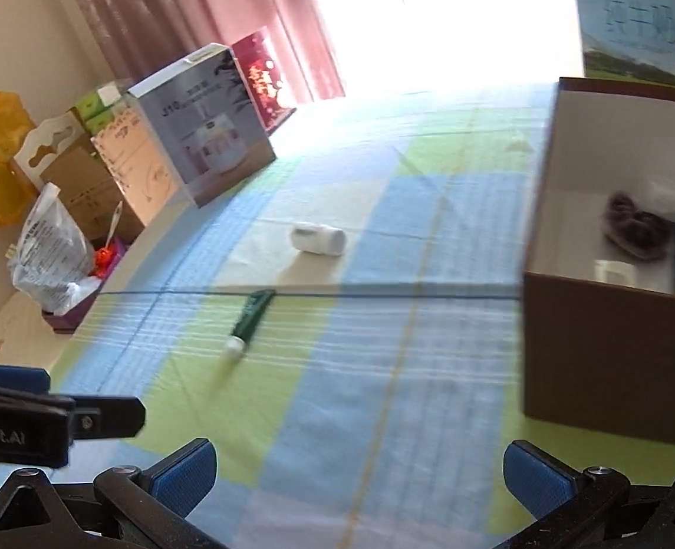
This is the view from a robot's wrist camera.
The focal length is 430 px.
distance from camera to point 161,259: 0.513 metres
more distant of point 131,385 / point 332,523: point 131,385
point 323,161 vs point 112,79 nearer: point 323,161
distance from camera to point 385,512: 0.219 metres
